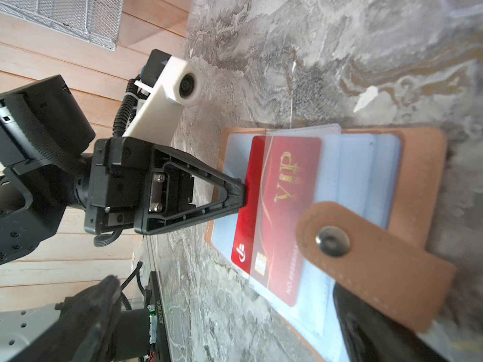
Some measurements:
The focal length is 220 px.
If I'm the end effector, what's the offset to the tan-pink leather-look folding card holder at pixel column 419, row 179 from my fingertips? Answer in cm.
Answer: It needs 6.8 cm to the right, 4.8 cm up and 0.5 cm forward.
